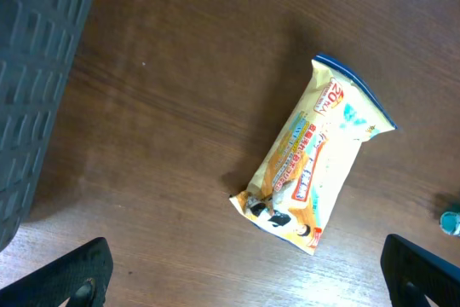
Query: If this photo were printed mirror-reversed across a two-page spread, which page would the packet at (339,116) be on, right or left?
Result: left
Query: If the packet at (339,116) swapped spots with whatever lies at the centre of the frame, would the centre item head right or left?
Result: right
